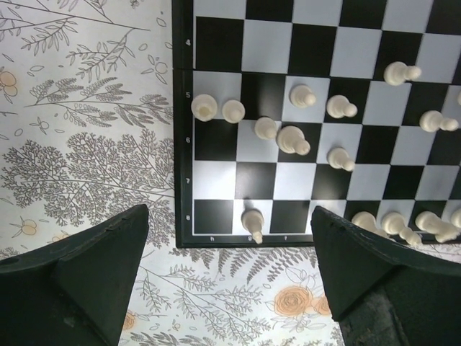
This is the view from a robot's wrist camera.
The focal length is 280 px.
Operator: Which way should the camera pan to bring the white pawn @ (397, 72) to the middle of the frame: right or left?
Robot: Right
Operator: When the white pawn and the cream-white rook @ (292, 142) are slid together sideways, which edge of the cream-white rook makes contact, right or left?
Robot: Right
